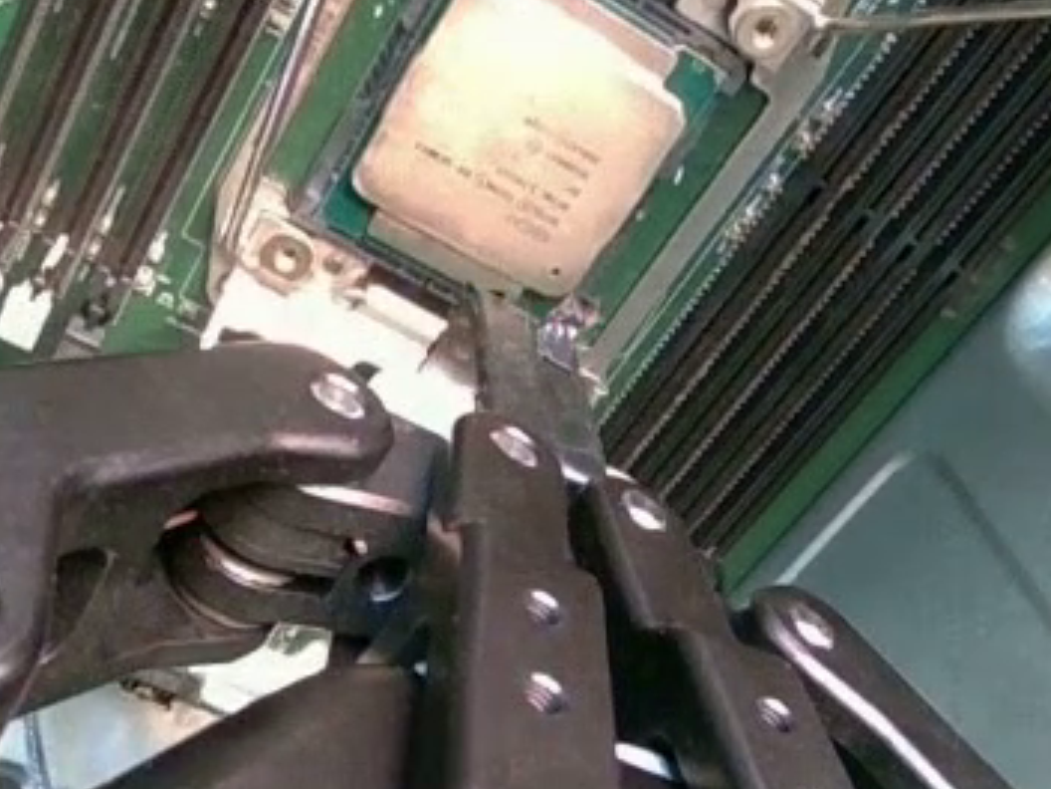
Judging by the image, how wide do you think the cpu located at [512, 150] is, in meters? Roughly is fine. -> roughly 0.04 m
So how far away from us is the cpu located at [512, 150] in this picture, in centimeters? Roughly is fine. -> Somewhere near 19 cm.
